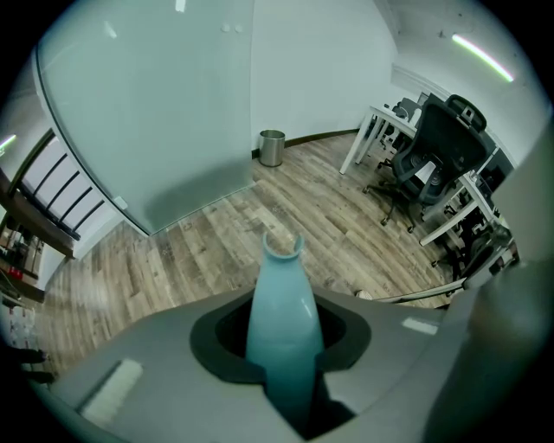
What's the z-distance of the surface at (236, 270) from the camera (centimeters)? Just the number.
68.3

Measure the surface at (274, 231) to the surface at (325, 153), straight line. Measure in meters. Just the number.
1.346

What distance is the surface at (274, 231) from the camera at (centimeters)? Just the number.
83.9

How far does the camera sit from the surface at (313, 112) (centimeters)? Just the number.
128.7

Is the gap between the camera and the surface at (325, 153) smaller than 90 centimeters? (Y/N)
N

